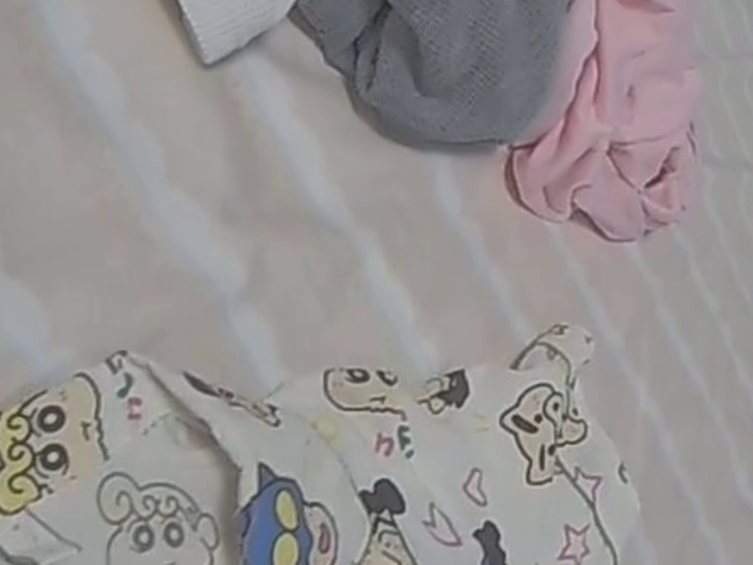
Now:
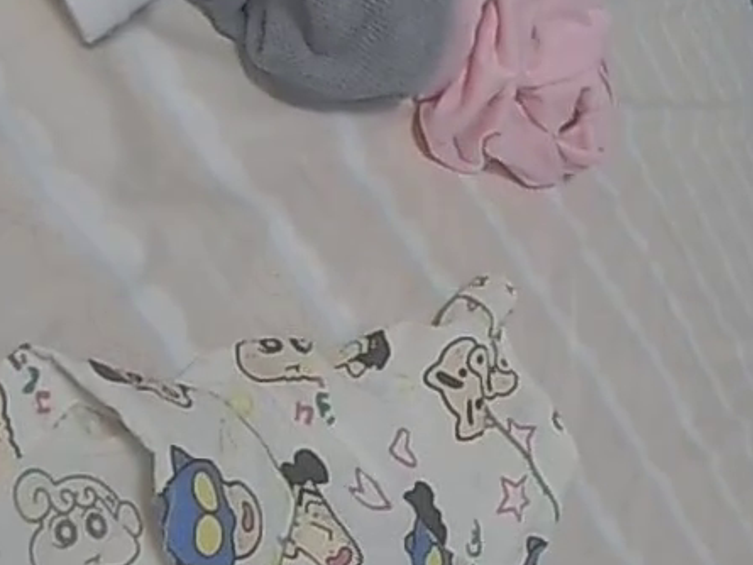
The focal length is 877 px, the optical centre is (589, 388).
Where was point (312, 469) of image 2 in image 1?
[389, 499]
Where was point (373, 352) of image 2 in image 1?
[453, 390]
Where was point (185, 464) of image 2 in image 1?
[269, 481]
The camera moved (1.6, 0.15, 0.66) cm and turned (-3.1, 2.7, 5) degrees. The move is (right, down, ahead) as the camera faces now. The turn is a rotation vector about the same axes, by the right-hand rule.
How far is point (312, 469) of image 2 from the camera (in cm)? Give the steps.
Same point in image 1: (389, 499)
Lens distortion: too large to triangulate
Depth ≈ 34.5 cm
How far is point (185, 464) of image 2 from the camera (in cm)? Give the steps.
Same point in image 1: (269, 481)
Lens distortion: too large to triangulate
Depth ≈ 28.2 cm
